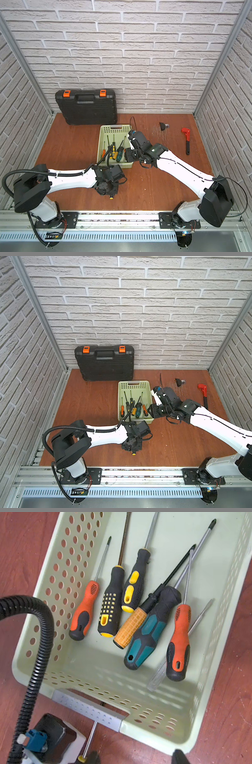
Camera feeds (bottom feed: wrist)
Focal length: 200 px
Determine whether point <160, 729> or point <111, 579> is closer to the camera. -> point <160, 729>
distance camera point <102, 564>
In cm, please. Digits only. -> 30.9
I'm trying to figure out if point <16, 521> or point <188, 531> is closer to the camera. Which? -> point <188, 531>
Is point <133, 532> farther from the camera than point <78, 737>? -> Yes.
